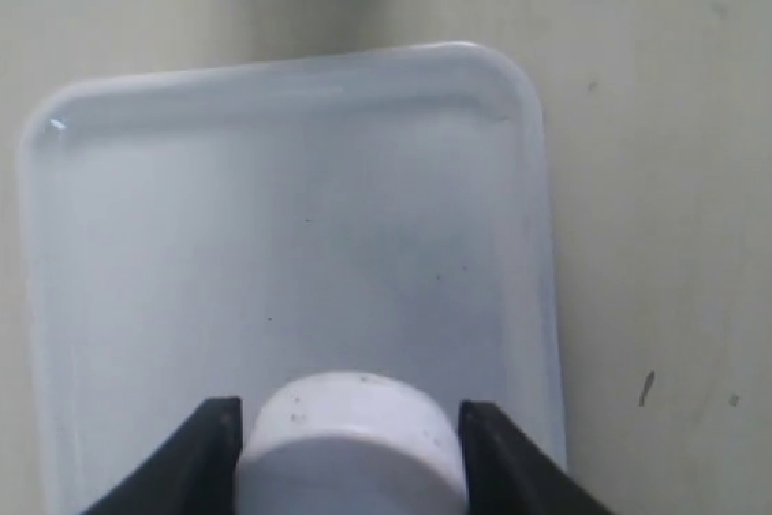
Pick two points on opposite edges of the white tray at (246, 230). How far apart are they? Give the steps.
Real size ≈ 19.2 cm
Edges: (32, 307), (550, 253)
Apparent size = √((550 - 32)² + (307 - 253)²) = 521 px
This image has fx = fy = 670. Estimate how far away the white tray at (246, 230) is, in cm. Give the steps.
Distance = focal length · real size / apparent size = 670 · 19.2 / 521 = 24.7 cm
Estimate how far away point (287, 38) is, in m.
0.25
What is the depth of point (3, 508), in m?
0.26
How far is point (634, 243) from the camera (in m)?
0.25
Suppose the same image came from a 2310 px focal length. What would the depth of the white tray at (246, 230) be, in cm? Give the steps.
Distance = focal length · real size / apparent size = 2310 · 19.2 / 521 = 85.1 cm
